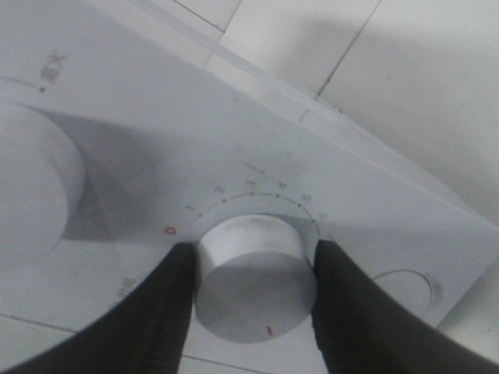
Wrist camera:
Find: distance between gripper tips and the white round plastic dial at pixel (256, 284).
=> 1.3 centimetres
